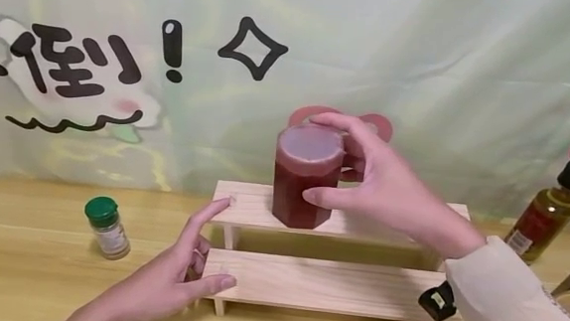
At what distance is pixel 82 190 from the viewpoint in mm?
702

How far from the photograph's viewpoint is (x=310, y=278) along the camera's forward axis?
0.529 meters

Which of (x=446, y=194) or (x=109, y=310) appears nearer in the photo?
(x=109, y=310)

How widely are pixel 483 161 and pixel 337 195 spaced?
9.84 inches

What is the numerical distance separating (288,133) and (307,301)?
0.208 metres

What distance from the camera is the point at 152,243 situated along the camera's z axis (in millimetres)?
624

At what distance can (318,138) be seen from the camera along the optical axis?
0.465 metres

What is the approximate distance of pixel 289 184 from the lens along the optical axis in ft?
1.584

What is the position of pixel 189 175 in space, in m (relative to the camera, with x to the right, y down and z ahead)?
(-0.137, 0.024, 0.665)

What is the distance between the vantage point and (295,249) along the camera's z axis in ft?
2.104

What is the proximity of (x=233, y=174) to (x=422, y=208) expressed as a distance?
306 millimetres

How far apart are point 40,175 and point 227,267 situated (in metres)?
0.359

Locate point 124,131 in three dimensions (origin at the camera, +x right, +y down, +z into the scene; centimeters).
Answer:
(-20.9, -4.1, 59.7)

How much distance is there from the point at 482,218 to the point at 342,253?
0.713ft

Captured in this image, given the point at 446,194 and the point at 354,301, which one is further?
the point at 446,194

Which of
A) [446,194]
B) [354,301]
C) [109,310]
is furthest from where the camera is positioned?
[446,194]

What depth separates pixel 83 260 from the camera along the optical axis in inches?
23.63

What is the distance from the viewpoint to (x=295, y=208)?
19.67 inches

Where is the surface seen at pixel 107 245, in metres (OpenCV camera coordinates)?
(-0.222, 0.118, 0.576)

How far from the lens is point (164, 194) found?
0.690 metres

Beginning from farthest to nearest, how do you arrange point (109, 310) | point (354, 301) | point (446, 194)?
point (446, 194) → point (354, 301) → point (109, 310)

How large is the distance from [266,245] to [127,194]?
0.229 m
